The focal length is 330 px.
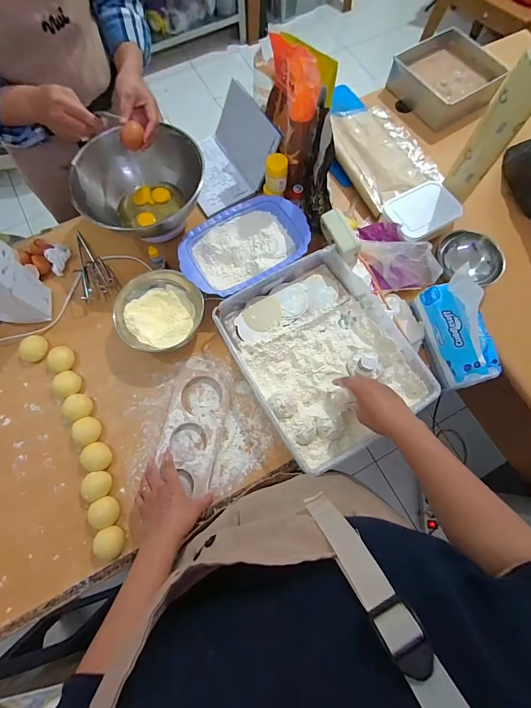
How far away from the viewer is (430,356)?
0.641m

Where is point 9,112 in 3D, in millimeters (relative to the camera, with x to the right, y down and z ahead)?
(-450, -424, 577)

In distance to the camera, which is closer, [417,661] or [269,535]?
[417,661]

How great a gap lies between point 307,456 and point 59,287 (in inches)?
24.99

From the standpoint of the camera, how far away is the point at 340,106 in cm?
82.7

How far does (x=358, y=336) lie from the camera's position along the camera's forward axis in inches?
26.14

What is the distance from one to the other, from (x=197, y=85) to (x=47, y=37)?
6.377ft

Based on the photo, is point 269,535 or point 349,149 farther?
point 349,149

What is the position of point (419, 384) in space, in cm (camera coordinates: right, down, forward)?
(28.3, 5.6, 60.1)

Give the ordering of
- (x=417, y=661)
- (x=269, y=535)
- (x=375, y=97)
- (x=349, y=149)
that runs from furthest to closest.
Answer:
(x=375, y=97) > (x=349, y=149) > (x=269, y=535) > (x=417, y=661)

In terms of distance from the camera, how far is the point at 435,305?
0.606 m

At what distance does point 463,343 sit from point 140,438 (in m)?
0.608

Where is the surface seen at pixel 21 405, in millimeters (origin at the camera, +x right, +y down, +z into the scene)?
(-479, 102, 642)

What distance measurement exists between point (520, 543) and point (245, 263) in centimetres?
61.8

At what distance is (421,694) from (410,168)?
92.6 centimetres

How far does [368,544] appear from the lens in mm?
223

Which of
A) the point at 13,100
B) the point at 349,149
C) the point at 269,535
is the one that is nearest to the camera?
the point at 269,535

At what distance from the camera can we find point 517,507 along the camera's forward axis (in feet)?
3.650

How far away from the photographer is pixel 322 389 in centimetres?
61.6

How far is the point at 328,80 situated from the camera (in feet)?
2.049

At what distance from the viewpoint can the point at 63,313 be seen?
2.298 ft

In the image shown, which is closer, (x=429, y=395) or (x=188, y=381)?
(x=429, y=395)

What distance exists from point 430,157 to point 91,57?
76.5 centimetres
